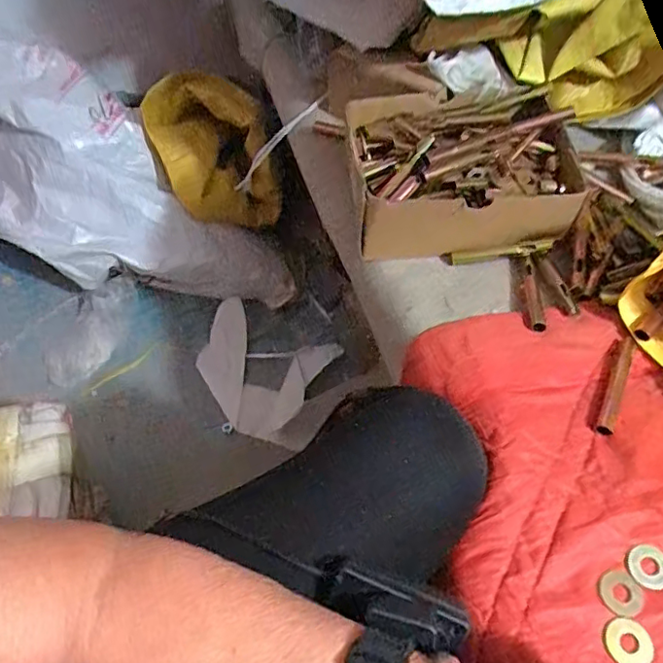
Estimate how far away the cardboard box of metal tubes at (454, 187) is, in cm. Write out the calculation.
Edge pixels: (354, 175), (583, 177)
Actual size ~ 20.9 cm
Size in the image = sqrt((583 - 354)**2 + (177 - 175)**2) = 229 px
Focal length ~ 580 px
Depth = focal length * actual size / size in the image = 580 * 20.9 / 229 = 52.9 cm
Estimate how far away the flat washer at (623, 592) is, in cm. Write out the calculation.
Edge pixels: (621, 568), (621, 617)
Actual size ~ 2.8 cm
Size in the image = 617 - 568 = 49 px
Depth = focal length * actual size / size in the image = 580 * 2.8 / 49 = 33.1 cm
